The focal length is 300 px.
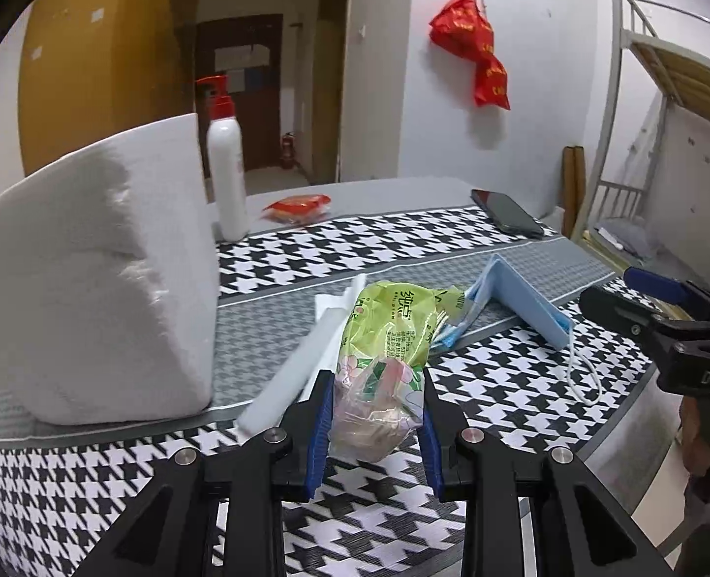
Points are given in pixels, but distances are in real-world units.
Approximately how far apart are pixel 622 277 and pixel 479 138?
135.0 cm

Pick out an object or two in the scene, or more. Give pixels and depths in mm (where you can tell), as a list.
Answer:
- houndstooth tablecloth (493, 400): 176 mm
- folded white tissue (296, 356): 192 mm
- white foam block (100, 277)
- green plastic tissue pack (387, 331): 112 mm

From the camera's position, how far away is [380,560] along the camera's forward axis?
0.329 ft

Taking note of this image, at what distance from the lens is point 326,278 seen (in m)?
0.285

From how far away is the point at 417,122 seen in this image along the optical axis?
4.042 feet

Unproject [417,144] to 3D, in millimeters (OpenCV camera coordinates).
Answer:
(289, -686, 1301)

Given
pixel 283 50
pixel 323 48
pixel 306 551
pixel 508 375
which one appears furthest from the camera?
pixel 283 50

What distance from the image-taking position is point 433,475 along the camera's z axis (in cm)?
6.8

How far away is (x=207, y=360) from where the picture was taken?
179 mm

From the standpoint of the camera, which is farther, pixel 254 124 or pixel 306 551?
pixel 254 124

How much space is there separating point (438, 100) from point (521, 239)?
1.164 metres

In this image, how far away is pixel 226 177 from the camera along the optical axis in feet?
0.974

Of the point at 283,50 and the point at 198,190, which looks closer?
the point at 198,190

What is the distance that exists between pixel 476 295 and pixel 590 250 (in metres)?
1.312

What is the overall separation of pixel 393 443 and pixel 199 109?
392.6 cm

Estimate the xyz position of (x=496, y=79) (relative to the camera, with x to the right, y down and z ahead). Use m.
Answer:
(0.666, -1.027, 1.097)

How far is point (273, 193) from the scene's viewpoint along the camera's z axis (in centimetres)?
48.1

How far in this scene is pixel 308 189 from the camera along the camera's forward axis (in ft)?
1.637
